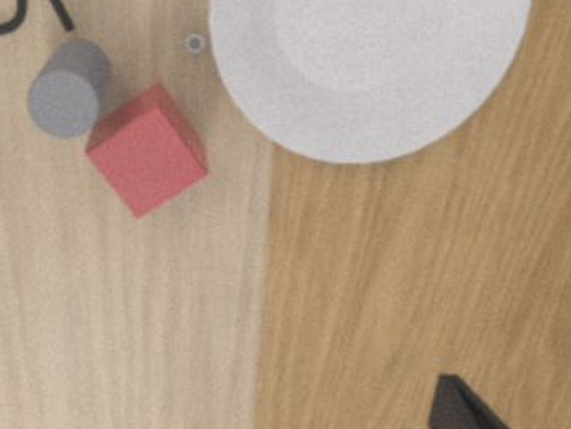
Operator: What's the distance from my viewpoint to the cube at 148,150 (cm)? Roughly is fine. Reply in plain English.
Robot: In this image, the depth of the cube at 148,150 is roughly 35 centimetres.
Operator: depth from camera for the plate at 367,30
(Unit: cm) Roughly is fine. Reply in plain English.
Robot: The estimated depth of the plate at 367,30 from the camera is 39 centimetres.
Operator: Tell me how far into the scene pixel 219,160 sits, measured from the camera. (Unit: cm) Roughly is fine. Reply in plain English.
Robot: The estimated depth of pixel 219,160 from the camera is 41 centimetres.
